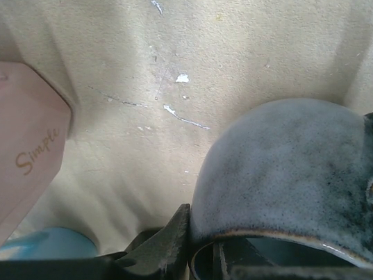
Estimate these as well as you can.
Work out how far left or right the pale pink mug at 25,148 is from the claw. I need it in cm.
Left by 8.2 centimeters
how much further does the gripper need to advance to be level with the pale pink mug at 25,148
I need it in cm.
0.8 centimeters
